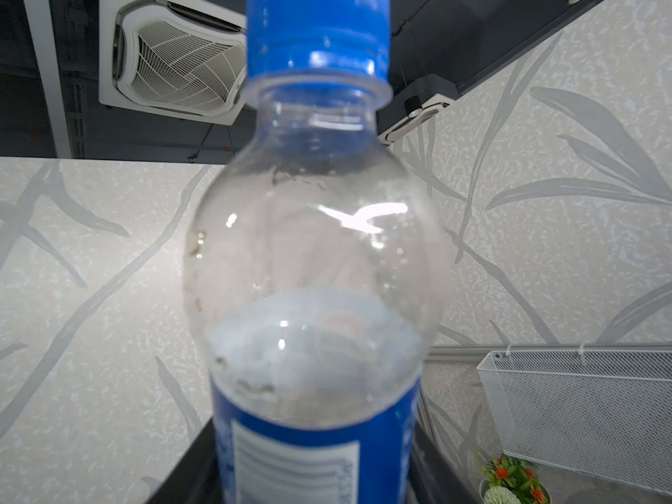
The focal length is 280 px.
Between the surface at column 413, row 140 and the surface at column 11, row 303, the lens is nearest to the surface at column 11, row 303.
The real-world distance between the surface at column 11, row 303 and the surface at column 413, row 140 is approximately 0.89 metres.
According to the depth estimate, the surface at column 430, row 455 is 0.07 metres from the camera.
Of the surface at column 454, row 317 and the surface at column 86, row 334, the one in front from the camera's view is the surface at column 86, row 334.
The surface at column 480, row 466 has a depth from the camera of 0.80 metres.
